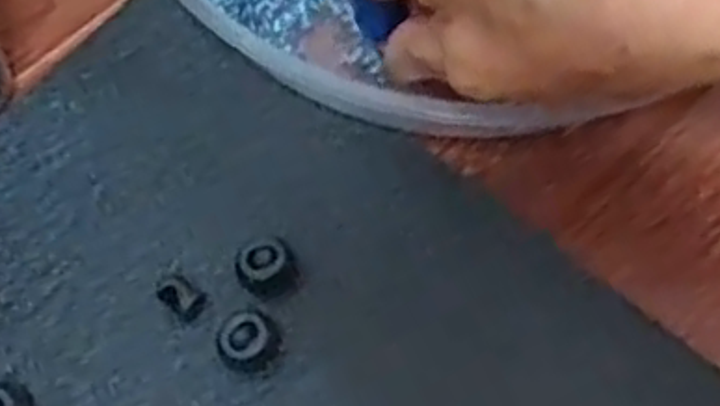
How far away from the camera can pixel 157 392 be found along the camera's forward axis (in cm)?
30.9

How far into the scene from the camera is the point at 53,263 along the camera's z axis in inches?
13.00

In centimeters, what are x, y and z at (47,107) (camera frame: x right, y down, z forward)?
(-10.8, -3.3, 35.8)

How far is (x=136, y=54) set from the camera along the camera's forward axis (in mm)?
361

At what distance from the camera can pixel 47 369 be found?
1.034 ft

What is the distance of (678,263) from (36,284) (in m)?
0.20

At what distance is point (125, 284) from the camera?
1.066 ft

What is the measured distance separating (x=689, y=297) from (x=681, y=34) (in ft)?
0.31

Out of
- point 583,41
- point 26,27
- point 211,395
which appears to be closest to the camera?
point 583,41

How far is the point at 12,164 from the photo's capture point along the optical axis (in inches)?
13.72

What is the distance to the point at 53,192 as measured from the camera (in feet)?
1.12

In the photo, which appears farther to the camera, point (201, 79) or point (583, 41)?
point (201, 79)

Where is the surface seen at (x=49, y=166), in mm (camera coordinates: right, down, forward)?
(-104, -12, 347)

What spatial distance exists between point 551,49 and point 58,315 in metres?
0.17

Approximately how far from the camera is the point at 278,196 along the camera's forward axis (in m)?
0.33

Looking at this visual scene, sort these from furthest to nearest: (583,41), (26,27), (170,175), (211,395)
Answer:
(26,27)
(170,175)
(211,395)
(583,41)

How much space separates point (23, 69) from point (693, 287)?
0.796ft

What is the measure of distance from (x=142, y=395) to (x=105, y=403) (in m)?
0.01

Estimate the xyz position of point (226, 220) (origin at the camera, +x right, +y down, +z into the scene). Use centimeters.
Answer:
(-4.3, 0.6, 32.9)

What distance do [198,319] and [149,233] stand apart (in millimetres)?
35

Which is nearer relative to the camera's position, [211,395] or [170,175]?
[211,395]

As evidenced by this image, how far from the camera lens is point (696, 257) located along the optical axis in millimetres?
322

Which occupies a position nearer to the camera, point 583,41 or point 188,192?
point 583,41
